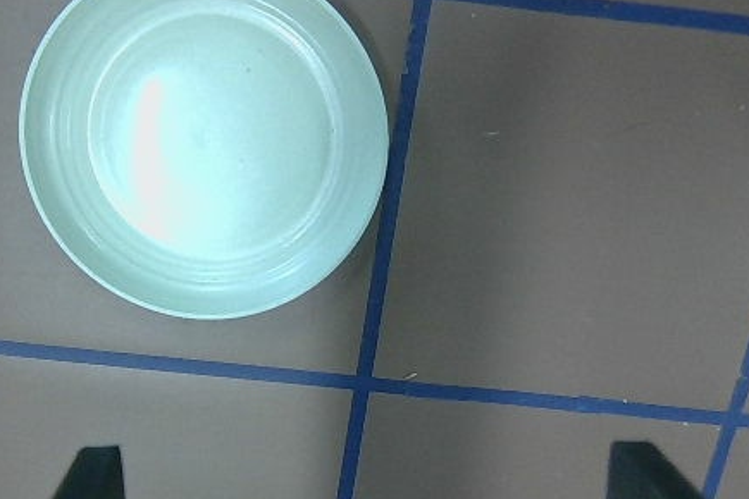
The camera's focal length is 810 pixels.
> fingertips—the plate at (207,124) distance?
316 mm
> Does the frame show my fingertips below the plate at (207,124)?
yes
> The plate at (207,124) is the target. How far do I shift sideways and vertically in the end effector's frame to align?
left by 73 mm and up by 55 mm
